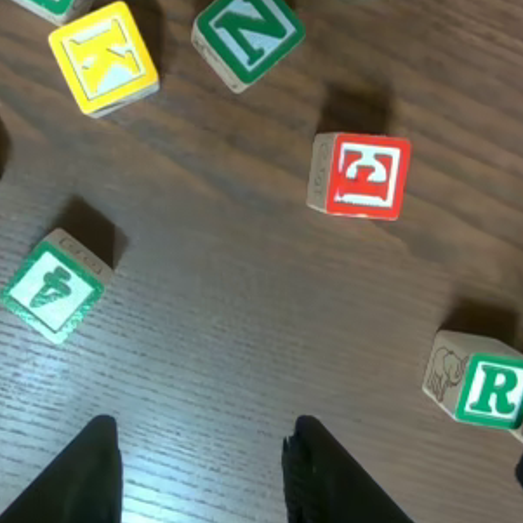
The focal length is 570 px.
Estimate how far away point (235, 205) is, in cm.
23.9
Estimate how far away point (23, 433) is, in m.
0.251
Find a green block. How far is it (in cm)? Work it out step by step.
Position in the image: (251, 28)
Endpoints: (211, 62), (282, 0)
Size in pixels = √((282 − 211)² + (62 − 0)²) = 94 px
Real size ≈ 3.2 cm
Distance from the camera = focal length × real size ÷ size in pixels = 570 × 3.2 ÷ 94 = 19.4 cm
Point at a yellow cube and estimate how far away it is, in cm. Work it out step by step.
Position in the image: (99, 49)
Endpoints: (85, 17), (124, 104)
Size in pixels = √((124 − 85)² + (104 − 17)²) = 95 px
Real size ≈ 3.2 cm
Distance from the camera = focal length × real size ÷ size in pixels = 570 × 3.2 ÷ 95 = 19.2 cm
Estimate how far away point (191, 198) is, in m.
0.237
